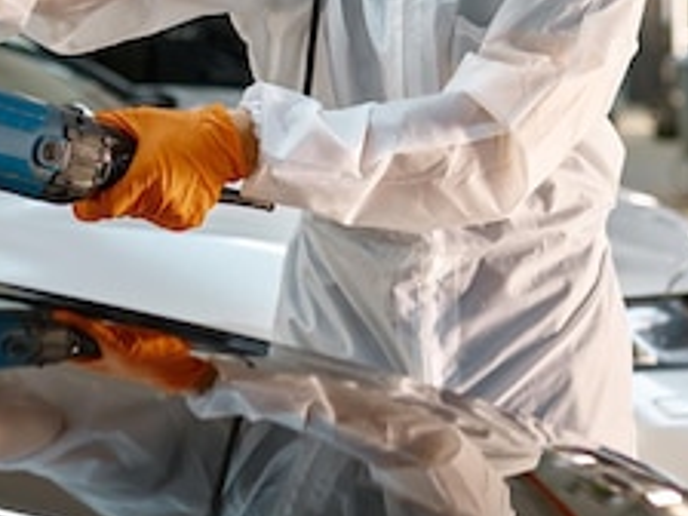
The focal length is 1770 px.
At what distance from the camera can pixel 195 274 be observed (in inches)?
117

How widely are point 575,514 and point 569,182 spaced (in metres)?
0.78

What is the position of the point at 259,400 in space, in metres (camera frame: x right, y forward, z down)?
(-0.07, 1.52, 0.12)

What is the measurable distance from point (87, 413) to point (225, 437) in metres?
0.11

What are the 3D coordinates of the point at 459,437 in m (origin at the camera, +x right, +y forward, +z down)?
(0.10, 1.54, 0.15)

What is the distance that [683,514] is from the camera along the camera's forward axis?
1453 millimetres

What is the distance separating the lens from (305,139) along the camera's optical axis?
1.72 metres

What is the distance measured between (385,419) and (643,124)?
12.8m

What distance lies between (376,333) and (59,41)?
50 cm

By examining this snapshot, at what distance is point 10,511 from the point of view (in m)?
1.15

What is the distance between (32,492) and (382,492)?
0.95ft

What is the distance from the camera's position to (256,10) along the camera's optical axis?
7.18 feet

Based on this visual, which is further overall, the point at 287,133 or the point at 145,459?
the point at 287,133

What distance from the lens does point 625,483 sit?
1.51 metres

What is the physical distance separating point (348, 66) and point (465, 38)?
0.53 feet

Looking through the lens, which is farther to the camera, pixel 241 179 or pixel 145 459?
pixel 241 179

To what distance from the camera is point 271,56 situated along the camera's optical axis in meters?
2.23

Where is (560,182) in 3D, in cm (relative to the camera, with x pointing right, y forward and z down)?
(26, 211, -9)

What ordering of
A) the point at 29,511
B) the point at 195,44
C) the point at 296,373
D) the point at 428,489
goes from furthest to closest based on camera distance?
the point at 195,44 → the point at 296,373 → the point at 428,489 → the point at 29,511

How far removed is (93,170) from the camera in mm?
1632

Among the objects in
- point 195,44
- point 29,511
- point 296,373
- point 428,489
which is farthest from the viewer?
point 195,44

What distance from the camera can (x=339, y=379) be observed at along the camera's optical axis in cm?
166
